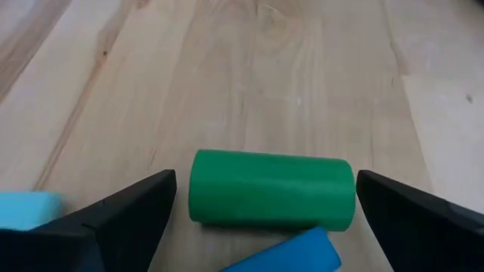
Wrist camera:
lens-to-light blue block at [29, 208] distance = 9.4 cm
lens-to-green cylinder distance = 9.1 cm
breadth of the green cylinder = 2.8 cm
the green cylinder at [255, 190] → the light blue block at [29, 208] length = 8.8 cm
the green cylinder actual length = 6.1 cm
